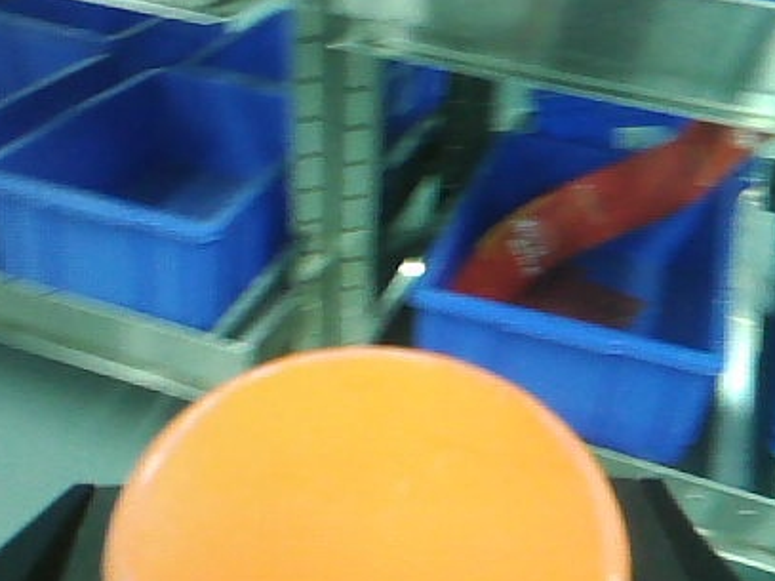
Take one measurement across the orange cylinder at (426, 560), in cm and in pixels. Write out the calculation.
Actual size ≈ 4.7 cm
Edge pixels: (103, 560), (629, 560)
Size in pixels = 629 − 103 = 526 px
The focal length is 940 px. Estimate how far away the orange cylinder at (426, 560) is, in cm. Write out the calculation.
Depth = focal length × actual size / size in pixels = 940 × 4.7 / 526 = 8.4 cm
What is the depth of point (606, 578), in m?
0.083
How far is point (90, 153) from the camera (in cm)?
102.9
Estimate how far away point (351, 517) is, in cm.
8.6
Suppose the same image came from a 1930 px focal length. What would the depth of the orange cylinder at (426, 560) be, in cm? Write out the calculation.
Depth = focal length × actual size / size in pixels = 1930 × 4.7 / 526 = 17.2 cm
